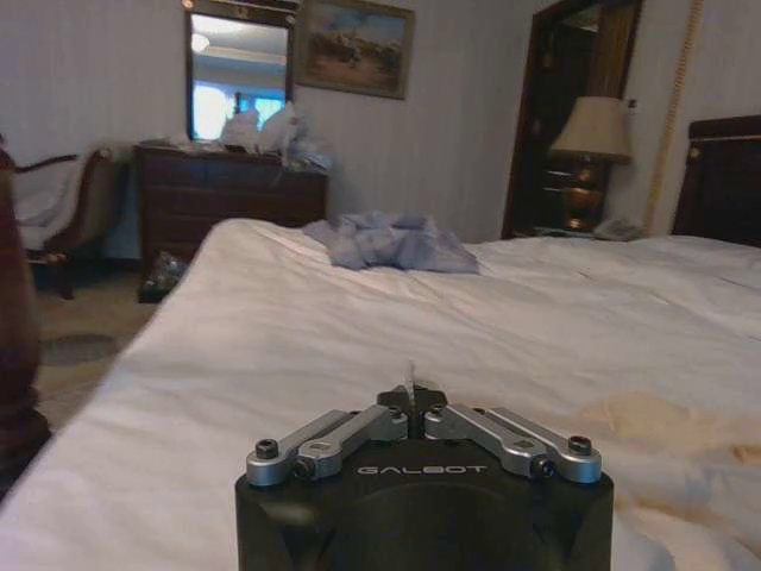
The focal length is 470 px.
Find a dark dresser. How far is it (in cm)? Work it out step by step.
Location: (192, 193)
Opposite edges: (141, 211), (325, 200)
Apparent size = sqrt((325 - 141)^2 + (211 - 200)^2) = 184 px
Real size ≈ 113.7 cm
Depth = focal length * real size / apparent size = 470 * 113.7 / 184 = 290.4 cm
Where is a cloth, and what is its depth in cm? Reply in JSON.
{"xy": [373, 238], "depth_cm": 116.2}
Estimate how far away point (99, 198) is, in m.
2.722
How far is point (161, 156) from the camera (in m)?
2.798
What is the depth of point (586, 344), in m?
0.748
